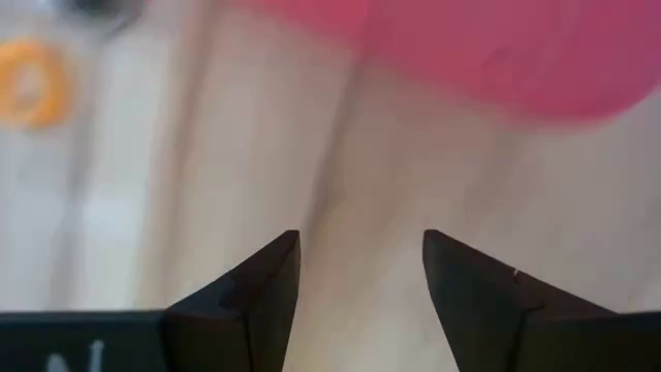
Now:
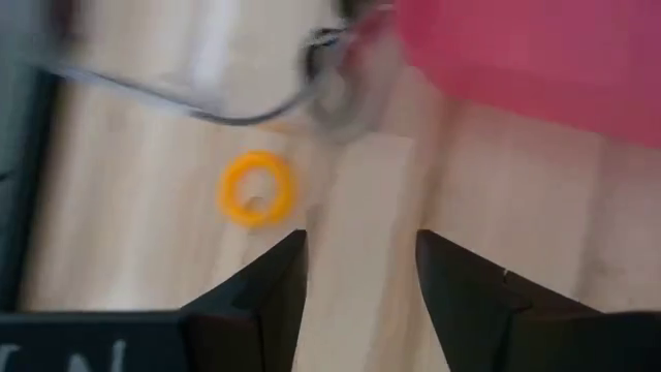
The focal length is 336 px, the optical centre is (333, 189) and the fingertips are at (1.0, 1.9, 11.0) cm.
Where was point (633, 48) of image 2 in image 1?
out of view
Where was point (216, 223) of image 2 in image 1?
out of view
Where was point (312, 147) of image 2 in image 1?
[81, 40]
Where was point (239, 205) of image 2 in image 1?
[13, 101]
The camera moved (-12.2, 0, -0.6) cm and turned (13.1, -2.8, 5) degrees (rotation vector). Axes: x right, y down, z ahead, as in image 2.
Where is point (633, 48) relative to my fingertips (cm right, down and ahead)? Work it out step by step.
In image 1: out of view, so can't triangulate
Depth ≈ 16.2 cm
Right of the camera ≈ 14.7 cm
Down from the camera ≈ -6.9 cm
Offset = (right, down, depth) − fingertips = (14.7, -6.9, 16.2) − (1.0, 1.9, 11.0) = (13.7, -8.8, 5.2) cm
Is that point where the fingertips would close? no
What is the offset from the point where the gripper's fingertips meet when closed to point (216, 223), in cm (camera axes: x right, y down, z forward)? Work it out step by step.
In image 1: out of view, so can't triangulate
Depth ≈ 22.7 cm
Right of the camera = (x − centre x) × depth ÷ focal length = (216 − 333) × 22.7 ÷ 336 = -7.9 cm
Down from the camera = (y − centre y) × depth ÷ focal length = (223 − 189) × 22.7 ÷ 336 = 2.3 cm
Offset = (right, down, depth) − fingertips = (-7.9, 2.3, 22.7) − (1.0, 1.9, 11.0) = (-8.9, 0.4, 11.7) cm
Is that point where the fingertips would close? no
